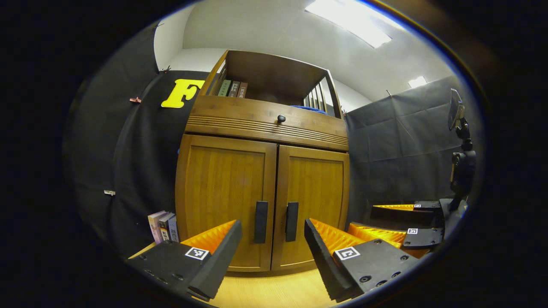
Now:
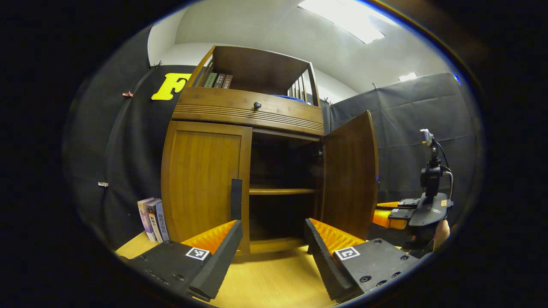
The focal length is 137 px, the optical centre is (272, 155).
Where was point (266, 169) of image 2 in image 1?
hidden
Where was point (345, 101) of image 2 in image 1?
[359, 109]
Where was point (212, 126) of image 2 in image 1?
[232, 142]
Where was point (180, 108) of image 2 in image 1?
[194, 119]
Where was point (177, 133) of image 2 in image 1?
[192, 148]
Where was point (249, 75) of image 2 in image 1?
[265, 84]
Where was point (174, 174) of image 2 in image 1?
[190, 194]
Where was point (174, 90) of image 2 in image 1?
[184, 97]
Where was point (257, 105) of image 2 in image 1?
[280, 118]
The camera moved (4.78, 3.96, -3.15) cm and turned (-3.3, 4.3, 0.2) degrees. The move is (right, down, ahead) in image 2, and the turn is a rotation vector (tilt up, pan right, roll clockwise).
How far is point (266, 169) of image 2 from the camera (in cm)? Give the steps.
In image 1: hidden, so can't triangulate
Depth by eye ≈ 76.5 cm
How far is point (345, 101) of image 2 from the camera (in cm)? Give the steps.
In image 1: (359, 109)
Lens distortion: too large to triangulate
Depth by eye ≈ 121.9 cm
